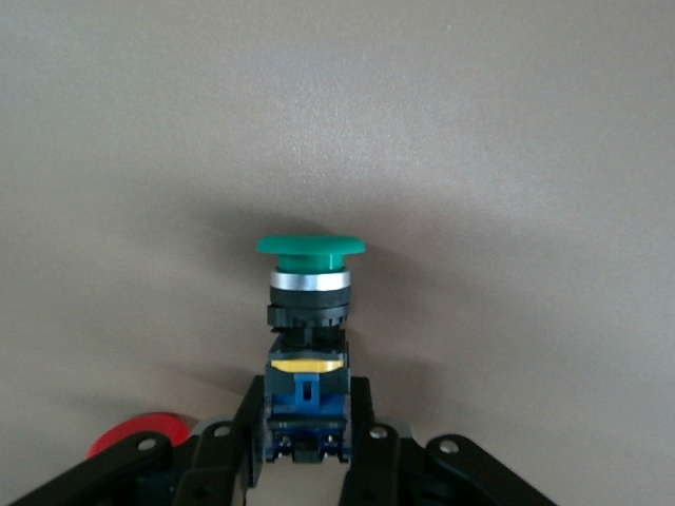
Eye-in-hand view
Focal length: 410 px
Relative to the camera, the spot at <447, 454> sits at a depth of 10.6cm.
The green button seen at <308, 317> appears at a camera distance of 14.1cm.
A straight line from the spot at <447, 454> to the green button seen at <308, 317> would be 6.1cm long.
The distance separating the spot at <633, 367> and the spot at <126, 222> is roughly 22.3cm.
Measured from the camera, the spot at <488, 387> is 17.4cm away.
